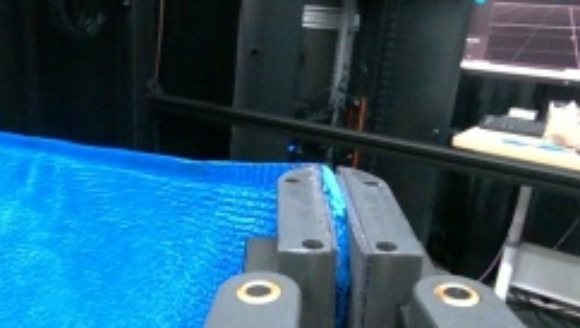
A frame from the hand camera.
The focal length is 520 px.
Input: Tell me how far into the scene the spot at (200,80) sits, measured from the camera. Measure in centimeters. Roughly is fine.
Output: About 163 centimeters.
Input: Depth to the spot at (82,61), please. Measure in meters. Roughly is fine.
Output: Estimated at 1.38 meters.
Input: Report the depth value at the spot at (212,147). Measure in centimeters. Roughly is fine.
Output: It's 163 centimeters away.
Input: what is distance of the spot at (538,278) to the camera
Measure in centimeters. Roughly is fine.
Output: Somewhere near 151 centimeters.
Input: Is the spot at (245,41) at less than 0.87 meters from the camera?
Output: no
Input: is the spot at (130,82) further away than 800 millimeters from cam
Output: yes
